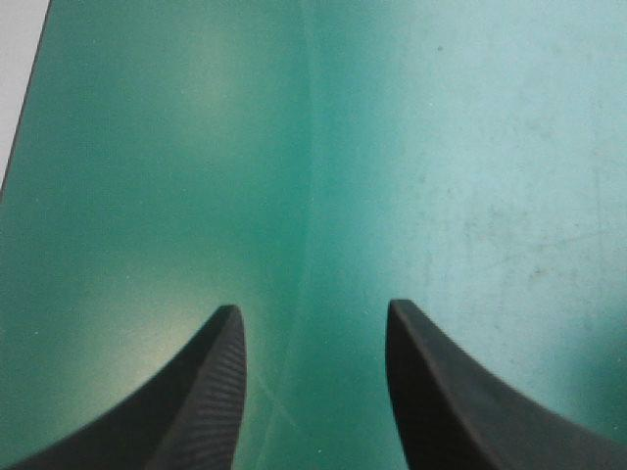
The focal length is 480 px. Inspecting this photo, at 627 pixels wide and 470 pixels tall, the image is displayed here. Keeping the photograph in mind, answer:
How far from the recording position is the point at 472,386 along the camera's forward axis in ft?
0.259

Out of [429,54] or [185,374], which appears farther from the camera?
[429,54]

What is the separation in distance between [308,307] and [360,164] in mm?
89

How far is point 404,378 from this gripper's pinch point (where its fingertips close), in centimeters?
2.6

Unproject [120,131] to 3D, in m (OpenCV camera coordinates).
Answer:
(-0.122, -0.051, 0.314)

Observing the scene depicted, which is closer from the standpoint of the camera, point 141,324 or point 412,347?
point 412,347

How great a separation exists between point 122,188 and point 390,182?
6.50 inches

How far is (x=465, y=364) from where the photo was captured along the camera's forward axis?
86 mm

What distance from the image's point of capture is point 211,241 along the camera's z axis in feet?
0.946

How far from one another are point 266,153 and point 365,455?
0.580ft

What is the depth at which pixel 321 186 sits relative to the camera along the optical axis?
11.31 inches

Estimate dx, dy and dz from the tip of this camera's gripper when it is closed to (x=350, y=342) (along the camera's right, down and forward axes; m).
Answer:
(0.021, 0.040, 0.145)

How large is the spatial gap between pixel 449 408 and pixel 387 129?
232 millimetres

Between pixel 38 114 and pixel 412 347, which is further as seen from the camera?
pixel 38 114

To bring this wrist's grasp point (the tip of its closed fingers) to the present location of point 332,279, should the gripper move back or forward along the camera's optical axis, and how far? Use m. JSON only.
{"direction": "forward", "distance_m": 0.154}

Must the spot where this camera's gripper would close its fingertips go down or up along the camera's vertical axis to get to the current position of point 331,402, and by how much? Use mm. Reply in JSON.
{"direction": "down", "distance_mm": 71}

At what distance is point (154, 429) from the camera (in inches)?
2.72

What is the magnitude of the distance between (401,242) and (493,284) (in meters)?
0.053

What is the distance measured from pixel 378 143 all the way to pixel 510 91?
82 millimetres

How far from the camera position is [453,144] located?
0.928 feet

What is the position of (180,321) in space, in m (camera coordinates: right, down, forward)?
(-0.074, 0.064, 0.279)

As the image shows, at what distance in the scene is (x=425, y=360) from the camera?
0.287ft

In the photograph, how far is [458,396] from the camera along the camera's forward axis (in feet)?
0.249

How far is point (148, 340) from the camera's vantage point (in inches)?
11.00

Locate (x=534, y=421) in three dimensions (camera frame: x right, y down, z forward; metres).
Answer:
(0.031, 0.029, 0.068)
